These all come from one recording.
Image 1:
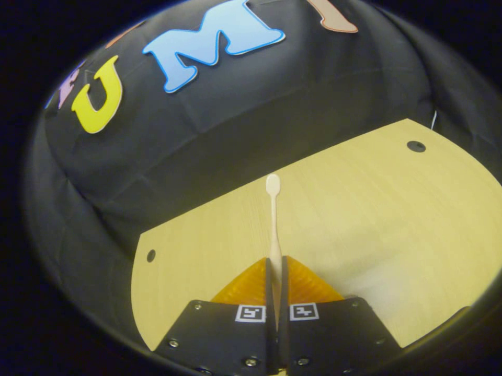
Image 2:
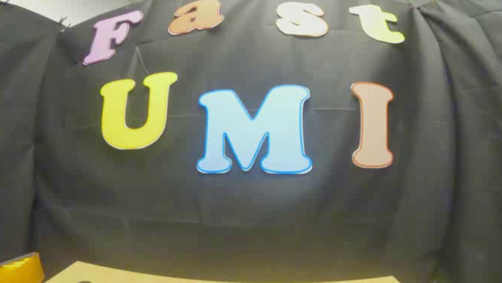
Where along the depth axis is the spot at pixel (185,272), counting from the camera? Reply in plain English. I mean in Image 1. The spot at pixel (185,272) is at a depth of 13.8 in.
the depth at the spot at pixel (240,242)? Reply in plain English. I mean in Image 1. The picture puts the spot at pixel (240,242) at a depth of 13.9 in.
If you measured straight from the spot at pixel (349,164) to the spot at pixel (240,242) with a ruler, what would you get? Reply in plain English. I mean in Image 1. The Euclidean distance from the spot at pixel (349,164) to the spot at pixel (240,242) measures 13.4 in.
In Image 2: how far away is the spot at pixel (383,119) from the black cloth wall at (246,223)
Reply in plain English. distance from the black cloth wall at (246,223) to the spot at pixel (383,119) is roughly 24.1 in
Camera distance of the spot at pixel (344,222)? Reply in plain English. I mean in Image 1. The z-distance from the camera to the spot at pixel (344,222) is 10.5 in.
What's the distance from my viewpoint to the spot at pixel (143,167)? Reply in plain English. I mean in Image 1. From the lens, the spot at pixel (143,167) is about 19.4 in away.
